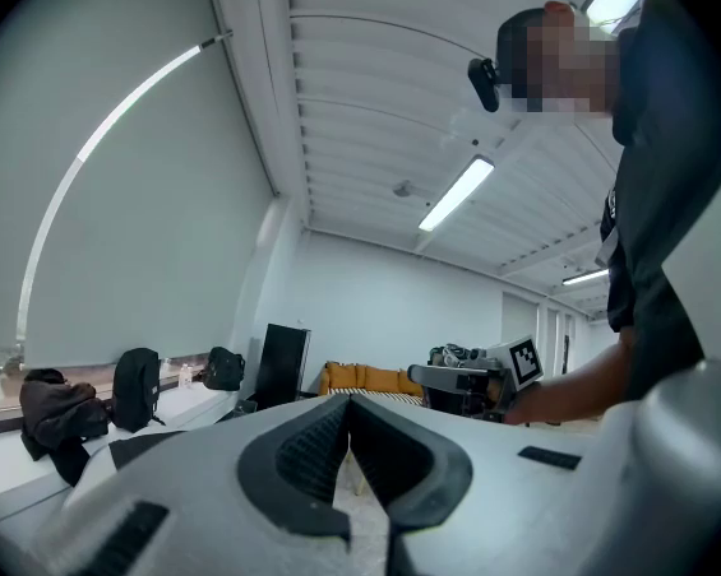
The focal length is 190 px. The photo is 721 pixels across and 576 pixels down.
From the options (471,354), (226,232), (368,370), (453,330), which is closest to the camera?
(471,354)

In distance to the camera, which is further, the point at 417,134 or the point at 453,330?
the point at 453,330

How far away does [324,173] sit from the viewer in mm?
2185

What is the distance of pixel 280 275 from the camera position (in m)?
2.46

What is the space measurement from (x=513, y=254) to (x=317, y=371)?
3.85 m

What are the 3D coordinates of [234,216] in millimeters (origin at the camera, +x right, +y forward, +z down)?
(-1090, 1439, -650)

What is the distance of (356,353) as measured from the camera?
2853 millimetres

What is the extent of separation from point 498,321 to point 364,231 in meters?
3.12

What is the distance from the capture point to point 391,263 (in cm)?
330.0

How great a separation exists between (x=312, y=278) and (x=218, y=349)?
1839mm

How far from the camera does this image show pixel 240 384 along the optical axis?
1501 millimetres

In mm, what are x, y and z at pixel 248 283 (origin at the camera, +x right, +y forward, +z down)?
(-1209, 1881, -61)

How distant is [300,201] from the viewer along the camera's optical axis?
2.53 m

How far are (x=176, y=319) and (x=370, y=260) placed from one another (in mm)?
2778

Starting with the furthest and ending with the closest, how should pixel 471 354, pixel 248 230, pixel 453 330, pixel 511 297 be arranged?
pixel 511 297 → pixel 453 330 → pixel 248 230 → pixel 471 354

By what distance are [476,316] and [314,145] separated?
367.6 cm

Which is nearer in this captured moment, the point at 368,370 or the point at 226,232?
the point at 226,232

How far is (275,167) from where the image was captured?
1.77m

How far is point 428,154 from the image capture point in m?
1.70

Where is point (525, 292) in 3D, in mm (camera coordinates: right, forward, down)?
(3706, 3632, 45)

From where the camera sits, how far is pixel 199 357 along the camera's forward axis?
123.0cm

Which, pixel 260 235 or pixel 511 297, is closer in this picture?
pixel 260 235

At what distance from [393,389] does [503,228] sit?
2827 millimetres
